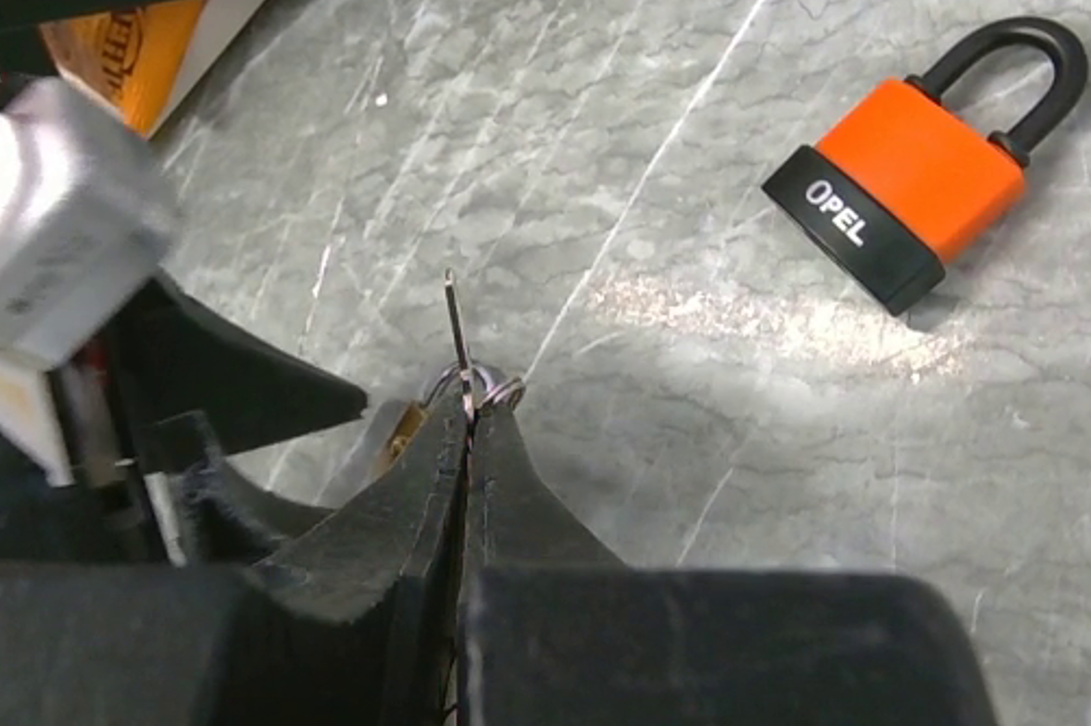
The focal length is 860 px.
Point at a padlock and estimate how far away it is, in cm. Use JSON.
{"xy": [903, 185], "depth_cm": 19.6}
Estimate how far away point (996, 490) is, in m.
0.19
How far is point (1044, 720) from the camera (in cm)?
17.7
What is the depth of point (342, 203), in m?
0.36
